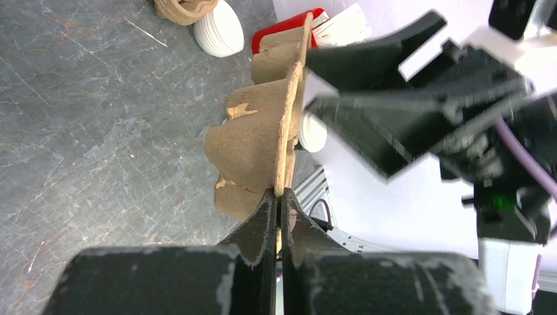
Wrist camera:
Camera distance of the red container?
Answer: 22.2 inches.
